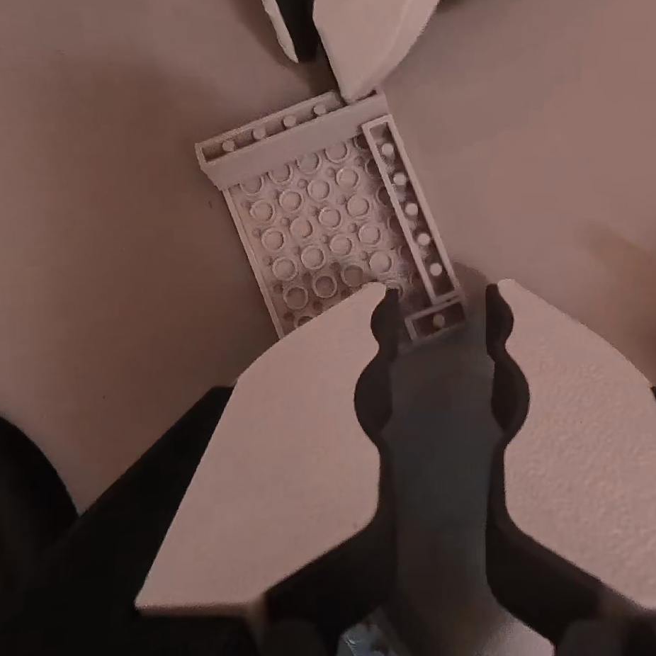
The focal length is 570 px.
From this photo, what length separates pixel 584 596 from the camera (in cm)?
6.0

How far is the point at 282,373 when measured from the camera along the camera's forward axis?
101 mm

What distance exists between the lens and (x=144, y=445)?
166 millimetres

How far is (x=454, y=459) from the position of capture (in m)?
0.149

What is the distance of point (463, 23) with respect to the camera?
0.503 ft

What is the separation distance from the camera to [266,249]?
0.157 meters

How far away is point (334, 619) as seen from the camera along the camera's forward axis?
0.072m

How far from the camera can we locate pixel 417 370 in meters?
0.152

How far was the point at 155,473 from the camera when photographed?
0.279 feet
